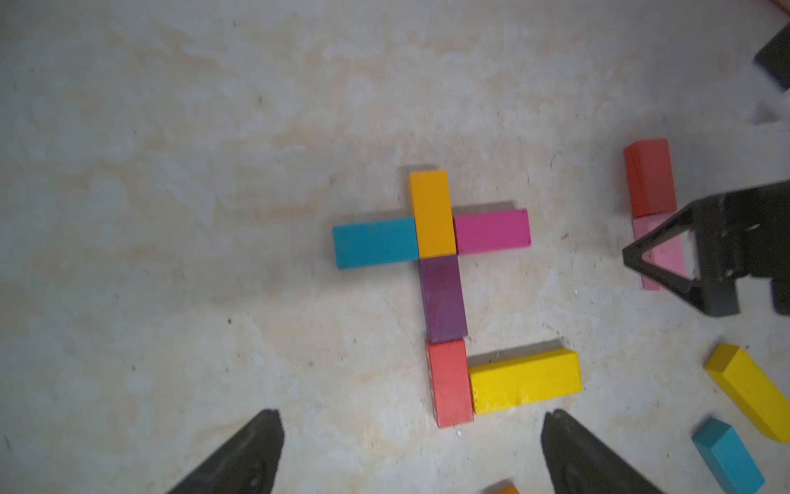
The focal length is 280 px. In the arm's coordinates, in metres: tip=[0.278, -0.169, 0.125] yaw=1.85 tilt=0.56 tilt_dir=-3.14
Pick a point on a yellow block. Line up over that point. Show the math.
Yellow block: at (528, 379)
Where the gripper would land: (377, 339)
Gap right in the image ≈ 0.112 m
Gap up in the image ≈ -0.029 m
Image right, in the arm's axes = (cos(yaw), sin(yaw)) = (cos(1.85), sin(1.85)) = (-0.276, 0.961)
Image up, in the arm's axes = (-sin(yaw), cos(yaw)) = (-0.961, -0.276)
Move = gap right * image right + gap up * image up = 0.112 * (-0.276, 0.961) + (-0.029) * (-0.961, -0.276) = (-0.003, 0.116) m
Goal = tip + move = (0.278, -0.169) + (-0.003, 0.116) = (0.275, -0.053) m
Length of the move = sqrt((-0.003)^2 + 0.116^2) = 0.116 m
Lined up before moving (within 0.02 m)? 0.116 >= 0.02, so no
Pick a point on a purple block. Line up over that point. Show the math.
Purple block: at (440, 276)
Where the gripper would land: (377, 339)
Gap right in the image ≈ 0.045 m
Gap up in the image ≈ 0.044 m
Image right, in the arm's axes = (cos(yaw), sin(yaw)) = (cos(1.85), sin(1.85)) = (-0.276, 0.961)
Image up, in the arm's axes = (-sin(yaw), cos(yaw)) = (-0.961, -0.276)
Move = gap right * image right + gap up * image up = 0.045 * (-0.276, 0.961) + 0.044 * (-0.961, -0.276) = (-0.055, 0.031) m
Goal = tip + move = (0.278, -0.169) + (-0.055, 0.031) = (0.223, -0.138) m
Length of the move = sqrt((-0.055)^2 + 0.031^2) = 0.063 m
Lined up before moving (within 0.02 m)? 0.063 >= 0.02, so no
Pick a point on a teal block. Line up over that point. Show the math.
Teal block: at (382, 242)
Where the gripper would land: (377, 339)
Gap right in the image ≈ 0.003 m
Gap up in the image ≈ 0.068 m
Image right, in the arm's axes = (cos(yaw), sin(yaw)) = (cos(1.85), sin(1.85)) = (-0.276, 0.961)
Image up, in the arm's axes = (-sin(yaw), cos(yaw)) = (-0.961, -0.276)
Move = gap right * image right + gap up * image up = 0.003 * (-0.276, 0.961) + 0.068 * (-0.961, -0.276) = (-0.066, -0.016) m
Goal = tip + move = (0.278, -0.169) + (-0.066, -0.016) = (0.212, -0.185) m
Length of the move = sqrt((-0.066)^2 + (-0.016)^2) = 0.068 m
Lined up before moving (within 0.02 m)? 0.068 >= 0.02, so no
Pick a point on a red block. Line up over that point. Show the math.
Red block: at (451, 386)
Where the gripper would land: (377, 339)
Gap right in the image ≈ 0.052 m
Gap up in the image ≈ -0.030 m
Image right, in the arm's axes = (cos(yaw), sin(yaw)) = (cos(1.85), sin(1.85)) = (-0.276, 0.961)
Image up, in the arm's axes = (-sin(yaw), cos(yaw)) = (-0.961, -0.276)
Move = gap right * image right + gap up * image up = 0.052 * (-0.276, 0.961) + (-0.030) * (-0.961, -0.276) = (0.014, 0.058) m
Goal = tip + move = (0.278, -0.169) + (0.014, 0.058) = (0.292, -0.111) m
Length of the move = sqrt(0.014^2 + 0.058^2) = 0.060 m
Lined up before moving (within 0.02 m)? 0.060 >= 0.02, so no
